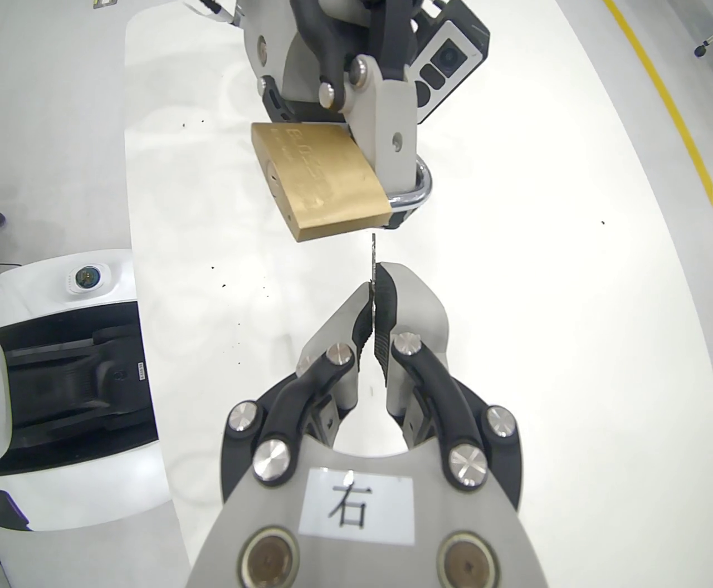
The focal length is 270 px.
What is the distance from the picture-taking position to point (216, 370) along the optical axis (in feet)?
0.807

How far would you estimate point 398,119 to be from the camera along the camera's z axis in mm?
99

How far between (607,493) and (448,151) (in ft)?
1.283

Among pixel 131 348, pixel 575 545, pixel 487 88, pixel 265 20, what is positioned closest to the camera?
pixel 265 20

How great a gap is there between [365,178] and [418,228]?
186 millimetres

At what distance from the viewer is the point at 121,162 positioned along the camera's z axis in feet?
3.130

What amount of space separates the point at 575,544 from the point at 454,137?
0.439 metres

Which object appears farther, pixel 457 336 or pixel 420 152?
pixel 420 152

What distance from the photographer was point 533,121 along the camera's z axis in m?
0.304

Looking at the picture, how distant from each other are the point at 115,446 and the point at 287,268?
0.654 m

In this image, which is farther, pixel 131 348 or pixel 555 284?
pixel 131 348

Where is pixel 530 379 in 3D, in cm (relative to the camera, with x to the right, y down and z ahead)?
(16.3, 9.7, 25.1)

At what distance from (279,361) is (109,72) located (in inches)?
63.42

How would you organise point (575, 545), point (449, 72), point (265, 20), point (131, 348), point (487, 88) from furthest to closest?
point (131, 348) → point (487, 88) → point (575, 545) → point (449, 72) → point (265, 20)

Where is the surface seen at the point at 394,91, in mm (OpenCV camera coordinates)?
(12, -70, 96)

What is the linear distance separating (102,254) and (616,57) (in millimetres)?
2484

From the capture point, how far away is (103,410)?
567 mm

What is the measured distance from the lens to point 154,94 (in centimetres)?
29.4

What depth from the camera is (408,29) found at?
9.3 centimetres

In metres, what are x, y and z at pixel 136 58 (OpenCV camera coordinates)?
(-0.292, -0.285, 0.302)

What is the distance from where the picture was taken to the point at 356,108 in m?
0.098

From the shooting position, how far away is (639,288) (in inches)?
10.80

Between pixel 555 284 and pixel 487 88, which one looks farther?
pixel 487 88
